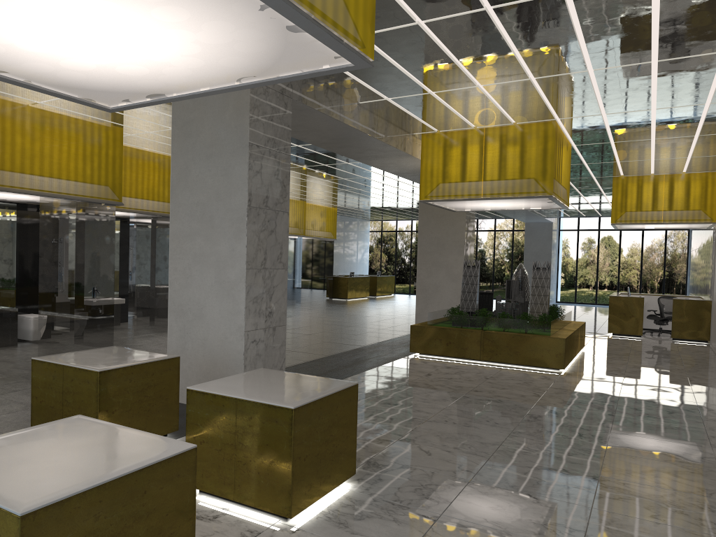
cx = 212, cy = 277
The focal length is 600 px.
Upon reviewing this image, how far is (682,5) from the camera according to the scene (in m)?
7.64

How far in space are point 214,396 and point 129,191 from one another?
1304cm

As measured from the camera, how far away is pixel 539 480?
7024 millimetres

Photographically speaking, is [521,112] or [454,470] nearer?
[454,470]

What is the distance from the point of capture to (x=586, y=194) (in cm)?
2754

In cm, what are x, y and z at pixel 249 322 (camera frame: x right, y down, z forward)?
(60, 73, 967)

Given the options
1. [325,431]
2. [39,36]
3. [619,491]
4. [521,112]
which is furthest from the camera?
[521,112]

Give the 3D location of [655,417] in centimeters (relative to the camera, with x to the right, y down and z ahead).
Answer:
(754, 238, 1017)

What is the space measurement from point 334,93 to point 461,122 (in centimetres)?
416

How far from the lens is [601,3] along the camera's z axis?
7.62 metres

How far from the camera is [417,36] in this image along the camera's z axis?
350 inches

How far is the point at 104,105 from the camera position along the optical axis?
21.2 ft

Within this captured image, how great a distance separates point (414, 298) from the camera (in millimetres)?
42648

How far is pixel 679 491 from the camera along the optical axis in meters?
6.80

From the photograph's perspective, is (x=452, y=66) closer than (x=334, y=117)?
Yes

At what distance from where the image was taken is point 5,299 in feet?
51.6

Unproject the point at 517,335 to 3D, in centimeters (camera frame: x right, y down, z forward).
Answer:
(747, 143, 1464)

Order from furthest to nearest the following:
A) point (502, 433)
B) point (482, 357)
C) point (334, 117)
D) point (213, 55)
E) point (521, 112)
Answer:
point (482, 357), point (521, 112), point (334, 117), point (502, 433), point (213, 55)

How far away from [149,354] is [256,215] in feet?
9.72

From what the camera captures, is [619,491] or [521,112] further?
[521,112]

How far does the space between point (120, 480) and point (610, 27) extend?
29.8ft

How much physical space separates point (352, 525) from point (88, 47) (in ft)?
16.0

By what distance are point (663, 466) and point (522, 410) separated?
9.28ft
